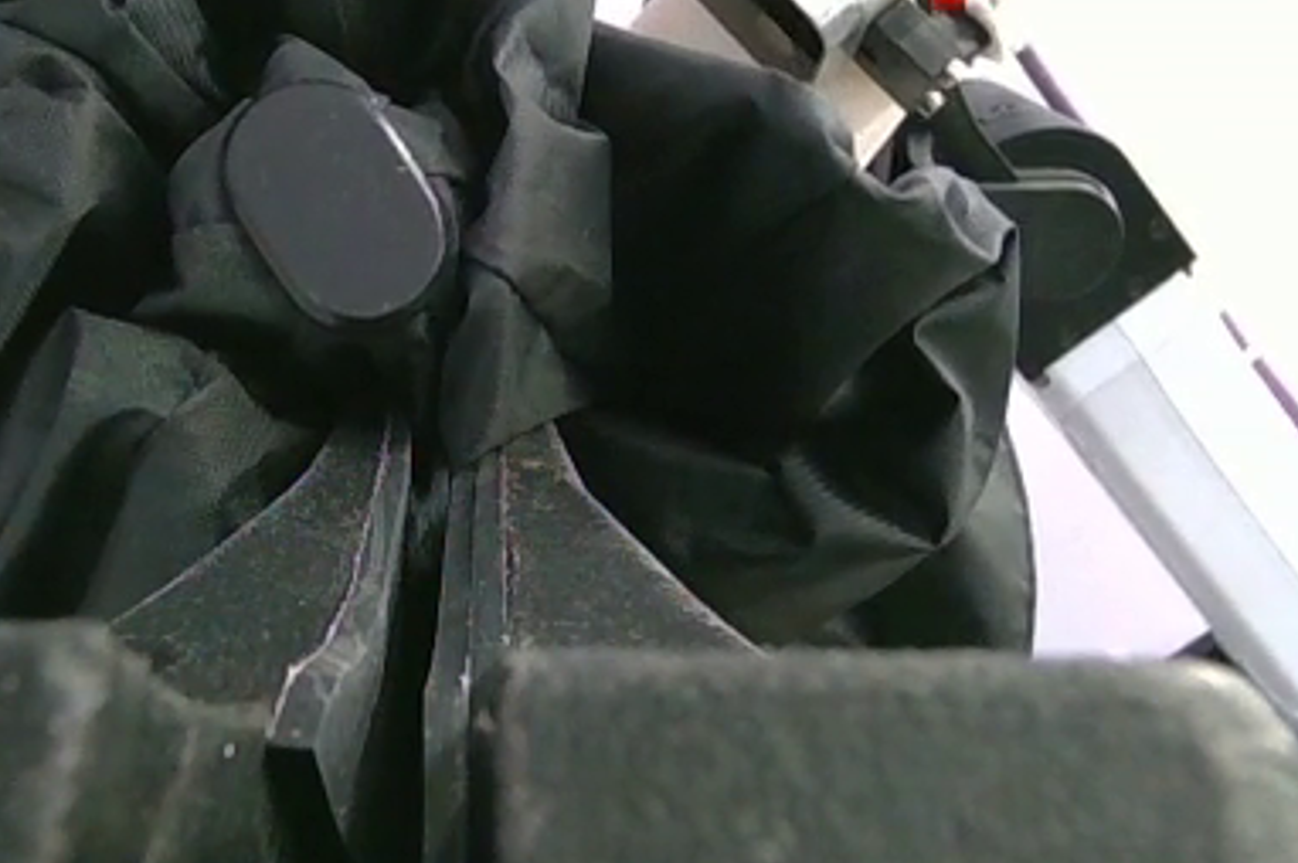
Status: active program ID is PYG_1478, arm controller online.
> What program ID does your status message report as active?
The active program ID is PYG_1478.
> 3 centimeters of clearance, enough for the oval black cap at (341,205)?
yes
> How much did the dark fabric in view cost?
Can't tell from the photo.
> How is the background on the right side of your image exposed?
It is very bright and looks washed out.
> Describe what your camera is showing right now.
Two dark gripper fingers sit in front of crumpled black fabric with a smooth, rounded dark piece on it, while a pale bar with a black end fitting stands against a bright background on the right.
